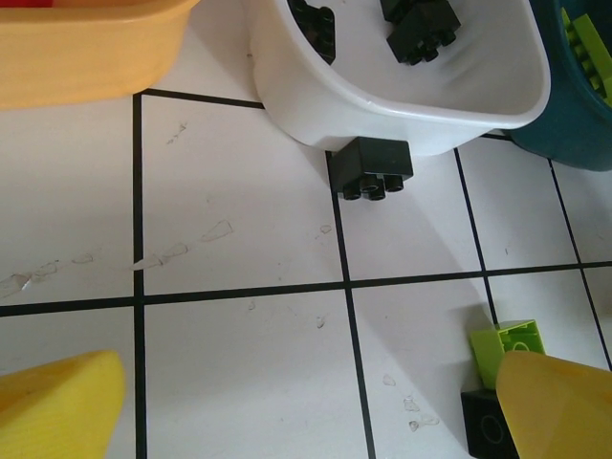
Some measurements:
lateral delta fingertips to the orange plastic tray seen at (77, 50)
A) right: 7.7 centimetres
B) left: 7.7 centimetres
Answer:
B) left: 7.7 centimetres
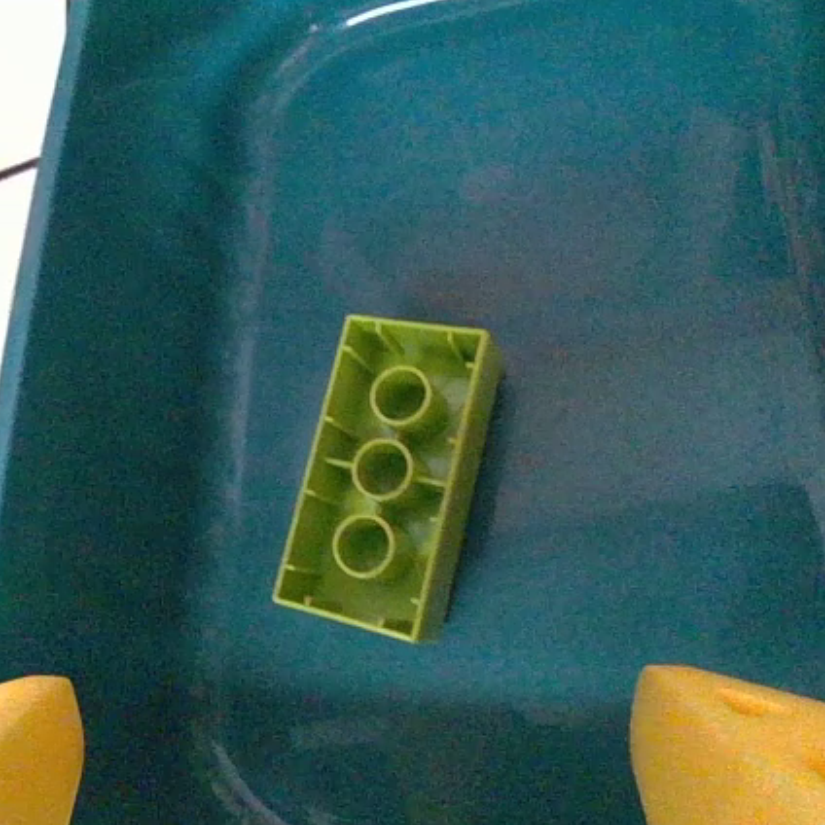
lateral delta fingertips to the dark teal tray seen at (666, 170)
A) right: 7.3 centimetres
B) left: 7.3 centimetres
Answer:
A) right: 7.3 centimetres
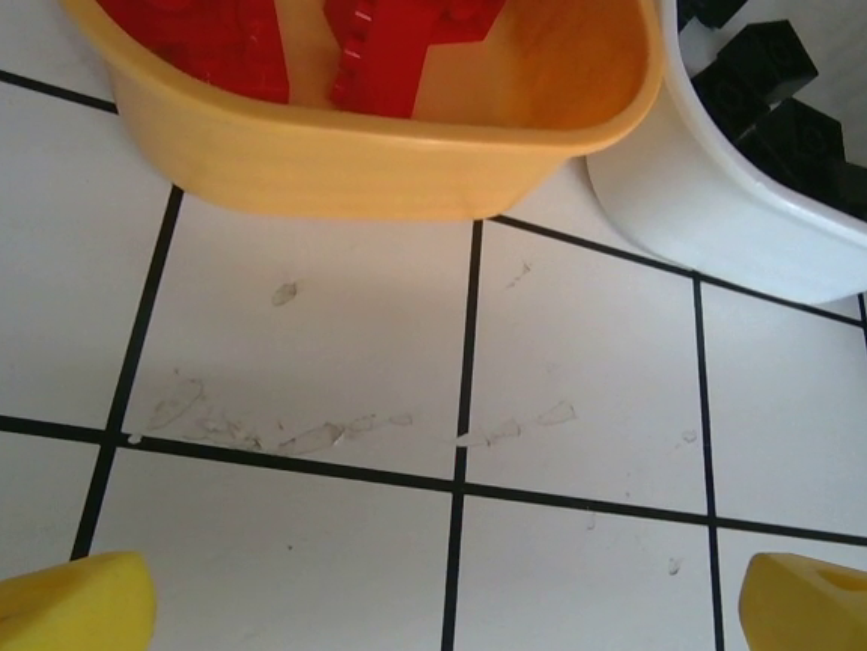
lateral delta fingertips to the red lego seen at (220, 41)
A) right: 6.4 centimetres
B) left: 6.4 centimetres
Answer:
B) left: 6.4 centimetres
